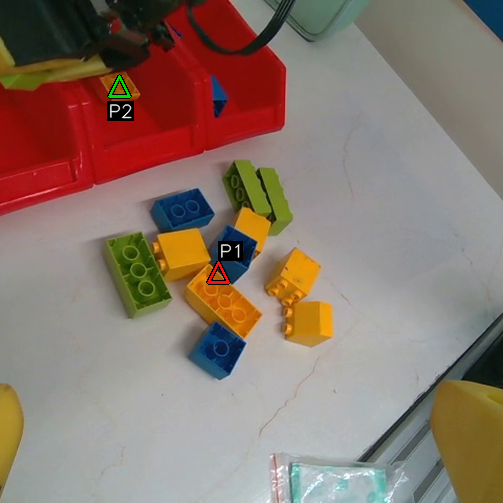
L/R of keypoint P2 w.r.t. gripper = Left
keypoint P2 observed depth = 409 mm
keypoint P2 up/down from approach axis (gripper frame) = 43 mm up
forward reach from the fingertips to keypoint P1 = 240 mm
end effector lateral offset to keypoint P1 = 3 mm to the left
